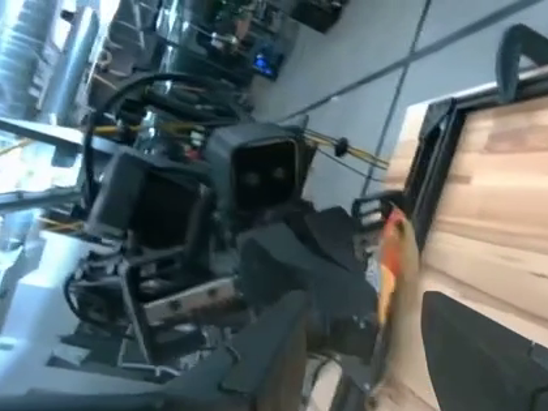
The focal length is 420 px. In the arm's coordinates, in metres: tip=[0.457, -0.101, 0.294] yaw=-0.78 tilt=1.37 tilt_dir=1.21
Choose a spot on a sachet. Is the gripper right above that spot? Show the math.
Sachet: pixel (390, 266)
Where the gripper would land: right of the picture
Error right in the picture: about -0.025 m
Error up in the picture: about 0.042 m
Picture right, in the arm's axes = (cos(yaw), sin(yaw)) = (cos(-0.78), sin(-0.78)) = (0.711, -0.703)
Picture up, in the arm's axes = (-sin(yaw), cos(yaw)) = (0.703, 0.711)
Move = error right * picture right + error up * picture up = -0.025 * (0.711, -0.703) + 0.042 * (0.703, 0.711) = (0.012, 0.047) m
Target = tip + move = (0.457, -0.101) + (0.012, 0.047) = (0.469, -0.054) m
Length of the move = sqrt(0.012^2 + 0.047^2) = 0.049 m
Lined up (within 0.02 m)? 0.049 >= 0.02, so no
